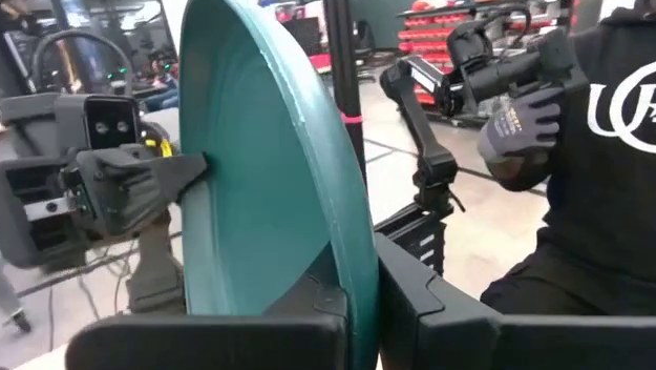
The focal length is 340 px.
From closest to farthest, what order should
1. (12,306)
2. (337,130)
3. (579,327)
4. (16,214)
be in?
(579,327), (337,130), (16,214), (12,306)

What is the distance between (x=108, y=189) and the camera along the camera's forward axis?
22.0 centimetres

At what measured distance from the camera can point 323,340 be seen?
3.5 centimetres

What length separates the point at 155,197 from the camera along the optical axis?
0.222m

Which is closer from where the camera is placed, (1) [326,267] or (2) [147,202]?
(1) [326,267]

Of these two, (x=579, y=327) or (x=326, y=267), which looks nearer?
(x=579, y=327)

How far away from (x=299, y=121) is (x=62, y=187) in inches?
8.55

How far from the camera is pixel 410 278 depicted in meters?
0.072

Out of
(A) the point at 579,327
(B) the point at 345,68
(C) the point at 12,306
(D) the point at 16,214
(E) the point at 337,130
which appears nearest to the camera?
(A) the point at 579,327

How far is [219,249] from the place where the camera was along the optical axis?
20.6 centimetres

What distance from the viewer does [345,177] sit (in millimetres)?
78

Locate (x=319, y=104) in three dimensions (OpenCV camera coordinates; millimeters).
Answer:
(-2, -19, 80)

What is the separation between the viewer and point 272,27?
3.41 inches

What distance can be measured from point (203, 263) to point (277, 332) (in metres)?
0.192

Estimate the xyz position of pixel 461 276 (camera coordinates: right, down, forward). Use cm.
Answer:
(72.3, 49.9, 182.9)

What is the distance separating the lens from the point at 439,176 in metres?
0.803

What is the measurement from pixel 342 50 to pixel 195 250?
45.3cm

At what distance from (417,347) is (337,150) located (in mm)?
44

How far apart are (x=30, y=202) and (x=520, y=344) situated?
0.864ft

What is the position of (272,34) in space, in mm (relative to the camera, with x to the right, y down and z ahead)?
(-14, -37, 84)

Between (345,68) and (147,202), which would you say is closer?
(147,202)

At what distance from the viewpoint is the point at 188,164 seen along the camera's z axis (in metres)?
0.211

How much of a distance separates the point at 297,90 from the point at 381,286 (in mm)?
50
